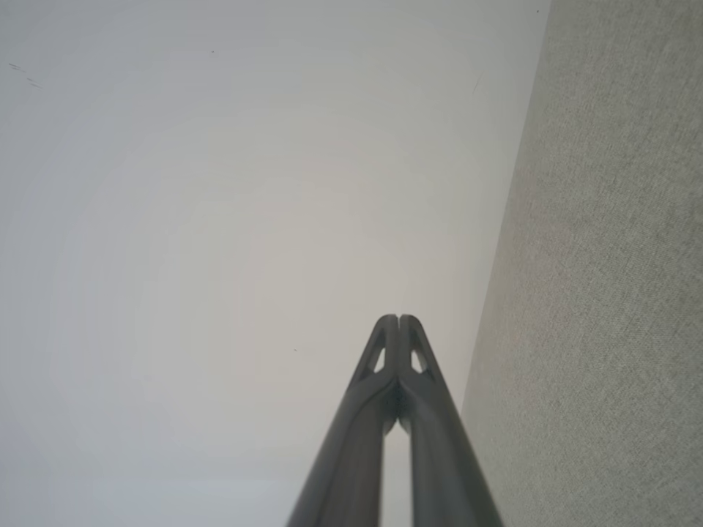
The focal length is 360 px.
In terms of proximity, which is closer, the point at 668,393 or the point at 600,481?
the point at 668,393

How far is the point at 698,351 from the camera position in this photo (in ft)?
0.398

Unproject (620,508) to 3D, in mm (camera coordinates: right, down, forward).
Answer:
(139, 128, 167)

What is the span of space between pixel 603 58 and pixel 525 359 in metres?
0.224

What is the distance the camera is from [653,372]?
0.472 feet

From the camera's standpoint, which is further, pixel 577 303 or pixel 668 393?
pixel 577 303

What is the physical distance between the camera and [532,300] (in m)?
0.279

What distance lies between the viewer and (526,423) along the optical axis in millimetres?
285

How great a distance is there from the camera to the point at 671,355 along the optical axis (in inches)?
5.29

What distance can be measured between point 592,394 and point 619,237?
0.092 metres

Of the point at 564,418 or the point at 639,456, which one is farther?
the point at 564,418

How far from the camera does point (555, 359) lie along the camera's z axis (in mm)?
235

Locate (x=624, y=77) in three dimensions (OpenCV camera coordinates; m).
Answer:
(0.138, -0.095, 0.165)

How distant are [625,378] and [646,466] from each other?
40 millimetres

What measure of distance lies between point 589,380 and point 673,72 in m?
0.162

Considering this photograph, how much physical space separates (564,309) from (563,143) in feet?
0.372

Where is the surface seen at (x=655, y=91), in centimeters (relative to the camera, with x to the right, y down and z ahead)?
(13.5, -7.7, 14.2)

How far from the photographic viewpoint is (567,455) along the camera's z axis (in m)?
0.219

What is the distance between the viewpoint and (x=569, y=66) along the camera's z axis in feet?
0.740

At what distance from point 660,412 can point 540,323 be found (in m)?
0.123

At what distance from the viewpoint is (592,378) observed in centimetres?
19.1
